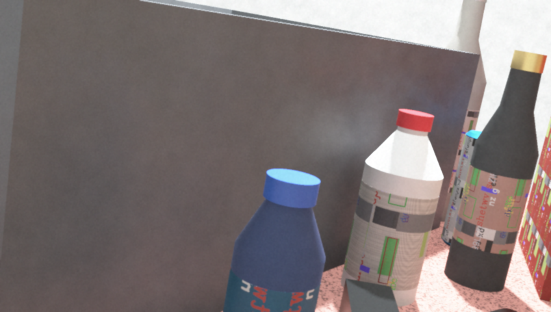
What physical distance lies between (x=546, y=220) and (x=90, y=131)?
51.8 cm

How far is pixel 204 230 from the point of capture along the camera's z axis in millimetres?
456

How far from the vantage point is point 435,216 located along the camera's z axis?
80.7cm

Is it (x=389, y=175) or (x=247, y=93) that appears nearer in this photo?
(x=247, y=93)

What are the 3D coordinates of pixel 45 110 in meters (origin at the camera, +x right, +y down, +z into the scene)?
(-0.116, -0.023, 0.330)

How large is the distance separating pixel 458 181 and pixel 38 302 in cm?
51.8

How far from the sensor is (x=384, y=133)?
63.6cm

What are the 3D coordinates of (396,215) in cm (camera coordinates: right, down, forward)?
(10.1, 5.0, 54.5)

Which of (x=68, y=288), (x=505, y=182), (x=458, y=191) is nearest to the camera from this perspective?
(x=68, y=288)

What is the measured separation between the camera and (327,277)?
0.603 m

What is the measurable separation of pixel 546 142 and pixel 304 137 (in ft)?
1.311

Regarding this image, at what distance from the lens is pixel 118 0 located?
34.8cm

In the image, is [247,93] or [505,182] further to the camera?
[505,182]

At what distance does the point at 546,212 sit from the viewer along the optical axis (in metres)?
0.696

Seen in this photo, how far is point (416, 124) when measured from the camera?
1.797ft

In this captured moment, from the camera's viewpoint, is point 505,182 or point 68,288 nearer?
point 68,288

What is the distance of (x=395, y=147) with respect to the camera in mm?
552

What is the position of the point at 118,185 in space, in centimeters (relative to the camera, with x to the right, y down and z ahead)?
(-9.2, 1.7, 38.3)

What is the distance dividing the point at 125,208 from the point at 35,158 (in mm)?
74

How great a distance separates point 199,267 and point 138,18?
187 millimetres

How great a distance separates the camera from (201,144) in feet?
1.413

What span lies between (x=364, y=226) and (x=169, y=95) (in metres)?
0.238

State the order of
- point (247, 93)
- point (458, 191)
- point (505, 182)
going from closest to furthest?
1. point (247, 93)
2. point (505, 182)
3. point (458, 191)
